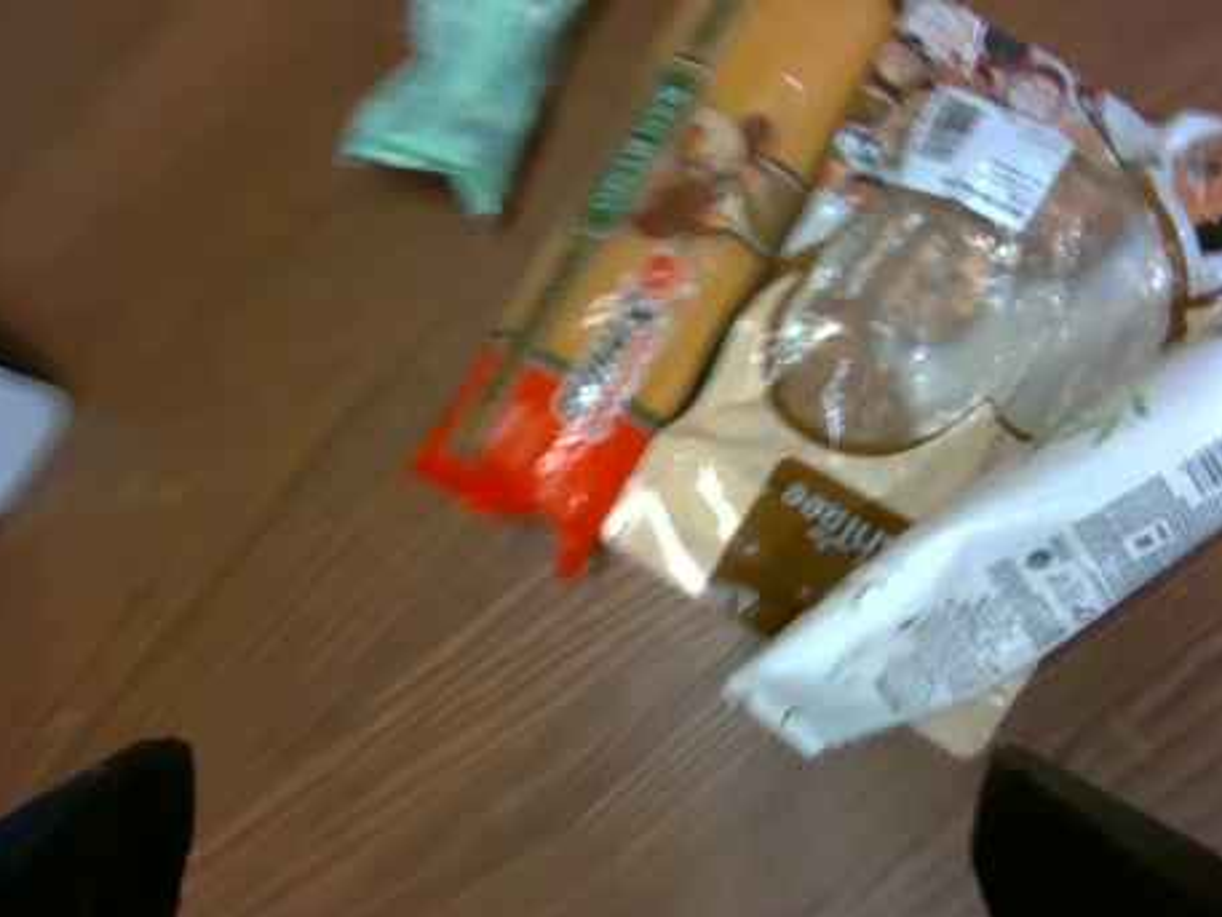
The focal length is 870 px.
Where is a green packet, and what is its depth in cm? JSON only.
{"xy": [447, 116], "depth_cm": 37.1}
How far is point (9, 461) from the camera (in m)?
0.452
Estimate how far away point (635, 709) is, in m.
0.349
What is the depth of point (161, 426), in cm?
44.2
